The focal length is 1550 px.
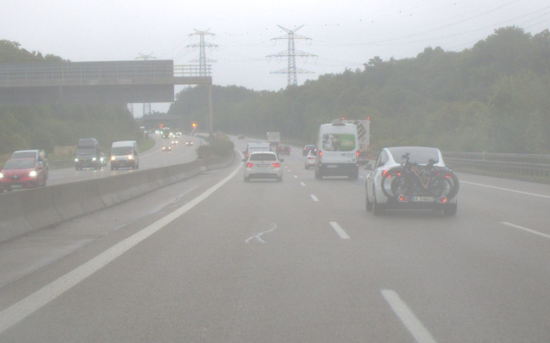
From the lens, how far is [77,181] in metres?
34.6

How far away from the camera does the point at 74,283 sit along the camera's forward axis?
58.2ft

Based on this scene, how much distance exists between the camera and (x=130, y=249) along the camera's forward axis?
23.6 metres

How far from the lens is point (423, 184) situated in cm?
3340

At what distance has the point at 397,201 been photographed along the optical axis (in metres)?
34.0

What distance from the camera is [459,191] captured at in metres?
33.7

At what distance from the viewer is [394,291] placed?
16.6m

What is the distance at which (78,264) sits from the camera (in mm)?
20277

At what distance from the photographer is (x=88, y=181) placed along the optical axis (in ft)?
118
